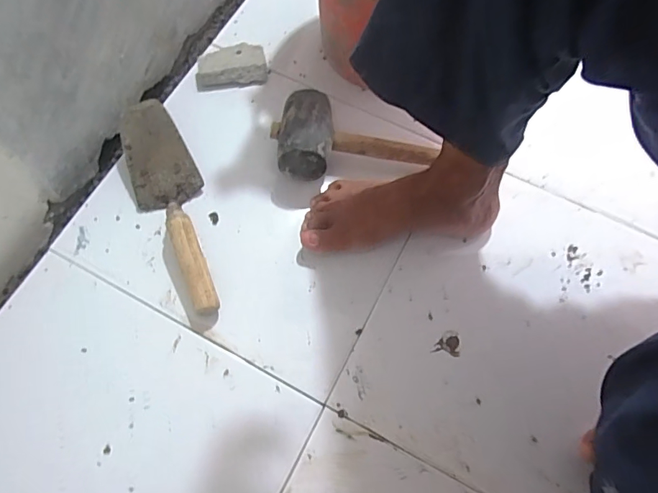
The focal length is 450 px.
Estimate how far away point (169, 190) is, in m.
0.547
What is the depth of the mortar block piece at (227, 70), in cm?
66.9
